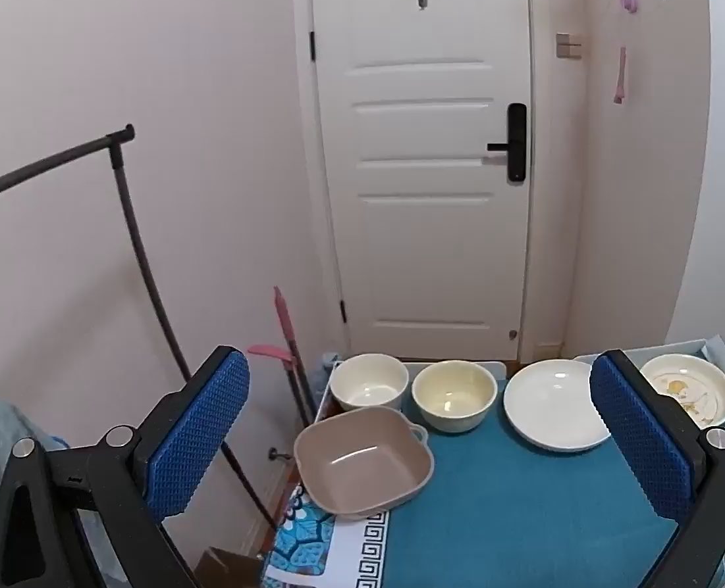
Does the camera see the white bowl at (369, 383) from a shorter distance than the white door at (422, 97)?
yes

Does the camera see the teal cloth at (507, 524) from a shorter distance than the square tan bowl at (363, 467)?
yes

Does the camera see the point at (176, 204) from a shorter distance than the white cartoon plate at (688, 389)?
no

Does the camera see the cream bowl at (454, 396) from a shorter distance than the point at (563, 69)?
yes

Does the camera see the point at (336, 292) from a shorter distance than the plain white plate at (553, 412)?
no

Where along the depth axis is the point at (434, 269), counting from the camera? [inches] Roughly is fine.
approximately 53 inches

